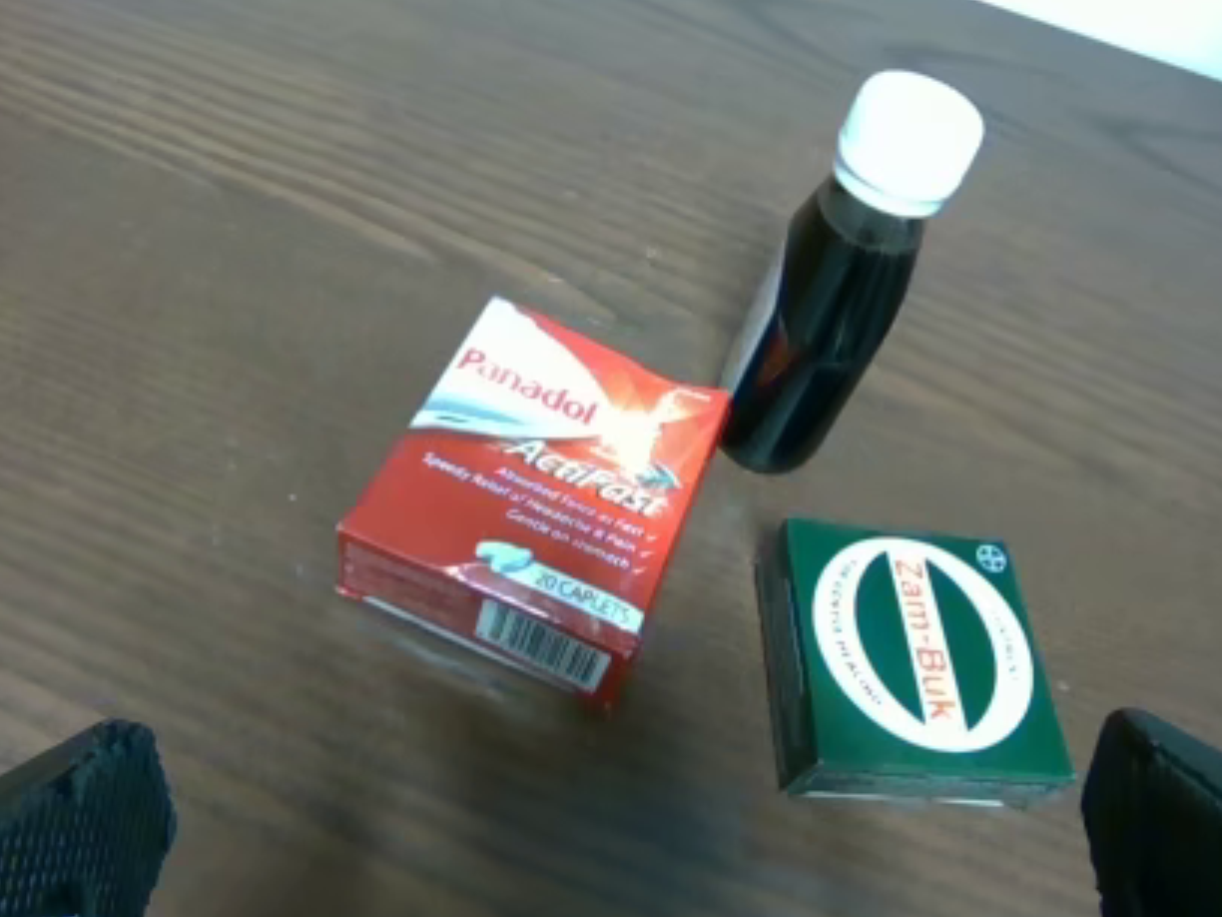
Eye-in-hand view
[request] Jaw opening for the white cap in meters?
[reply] It's about 0.029 m across.
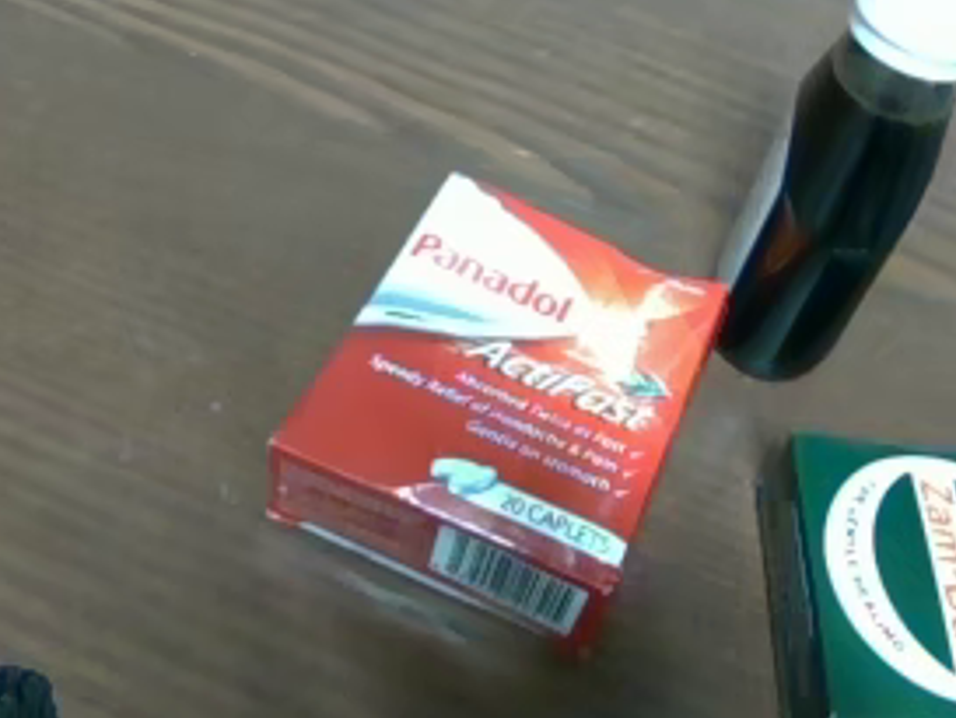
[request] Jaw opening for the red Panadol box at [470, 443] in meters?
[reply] It's about 0.068 m across.
